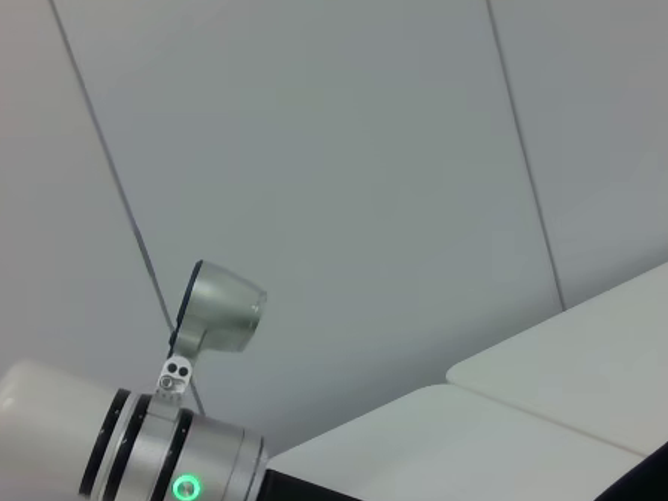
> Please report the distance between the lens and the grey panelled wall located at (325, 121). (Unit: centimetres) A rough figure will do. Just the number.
83
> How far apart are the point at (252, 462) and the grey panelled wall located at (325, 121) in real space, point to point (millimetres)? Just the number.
439
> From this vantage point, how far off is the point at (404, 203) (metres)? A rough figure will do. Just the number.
0.87
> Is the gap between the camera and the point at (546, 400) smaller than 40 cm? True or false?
false
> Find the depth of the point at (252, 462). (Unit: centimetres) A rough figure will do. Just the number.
45
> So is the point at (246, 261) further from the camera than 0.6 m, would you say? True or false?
true
